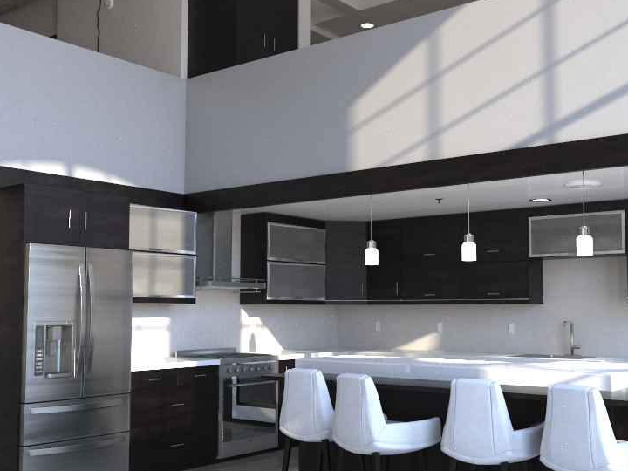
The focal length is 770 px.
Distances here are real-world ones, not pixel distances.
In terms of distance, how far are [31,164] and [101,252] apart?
1.00 m

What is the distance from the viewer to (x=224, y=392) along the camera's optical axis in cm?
670

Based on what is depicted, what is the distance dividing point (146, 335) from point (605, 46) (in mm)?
4459

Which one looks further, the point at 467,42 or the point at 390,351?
the point at 390,351

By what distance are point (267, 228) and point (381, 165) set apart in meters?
2.10

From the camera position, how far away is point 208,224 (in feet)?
23.9

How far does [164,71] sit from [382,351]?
11.5ft

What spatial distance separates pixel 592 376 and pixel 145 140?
4506mm

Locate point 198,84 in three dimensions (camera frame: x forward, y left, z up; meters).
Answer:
(7.34, 1.07, 1.41)

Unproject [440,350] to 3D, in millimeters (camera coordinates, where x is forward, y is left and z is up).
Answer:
(8081, -1341, -1212)

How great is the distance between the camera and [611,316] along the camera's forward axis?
6.95 metres

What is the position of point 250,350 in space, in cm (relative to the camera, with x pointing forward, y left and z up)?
(792, 64, -117)

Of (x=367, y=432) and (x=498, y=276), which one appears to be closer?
(x=367, y=432)

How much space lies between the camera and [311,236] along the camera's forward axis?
8.20m

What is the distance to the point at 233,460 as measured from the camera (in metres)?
6.77

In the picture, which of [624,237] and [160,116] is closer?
[624,237]

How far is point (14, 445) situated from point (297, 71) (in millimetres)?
3585

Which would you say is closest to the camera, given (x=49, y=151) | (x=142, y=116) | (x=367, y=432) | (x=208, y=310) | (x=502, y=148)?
(x=367, y=432)

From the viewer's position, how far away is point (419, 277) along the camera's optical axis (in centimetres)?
794

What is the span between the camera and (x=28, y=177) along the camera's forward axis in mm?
6151

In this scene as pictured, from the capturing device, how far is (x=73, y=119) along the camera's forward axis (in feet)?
21.4

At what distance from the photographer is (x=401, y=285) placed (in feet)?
26.5

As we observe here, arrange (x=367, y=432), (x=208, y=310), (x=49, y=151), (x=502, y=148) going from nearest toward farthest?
(x=367, y=432) → (x=502, y=148) → (x=49, y=151) → (x=208, y=310)
